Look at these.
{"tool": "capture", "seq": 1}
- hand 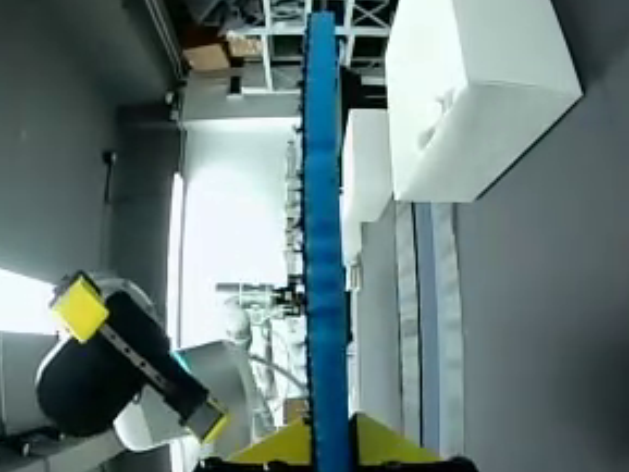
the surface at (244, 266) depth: 189 inches
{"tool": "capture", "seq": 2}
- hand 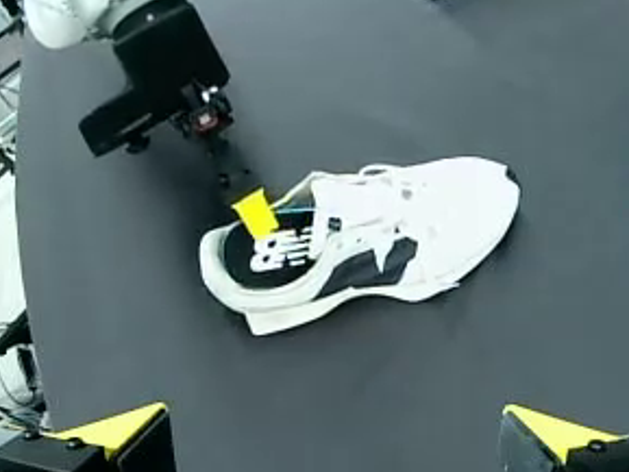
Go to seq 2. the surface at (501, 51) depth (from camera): 20 inches
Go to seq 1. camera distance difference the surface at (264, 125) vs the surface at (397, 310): 143 inches
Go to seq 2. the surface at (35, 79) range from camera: 29 inches
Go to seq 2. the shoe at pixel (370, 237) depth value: 14 inches
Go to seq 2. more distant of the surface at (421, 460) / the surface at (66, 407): the surface at (66, 407)
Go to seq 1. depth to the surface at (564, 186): 18 inches
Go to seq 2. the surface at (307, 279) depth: 14 inches
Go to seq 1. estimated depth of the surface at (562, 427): 18 inches
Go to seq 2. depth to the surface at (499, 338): 15 inches
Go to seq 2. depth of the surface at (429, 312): 16 inches
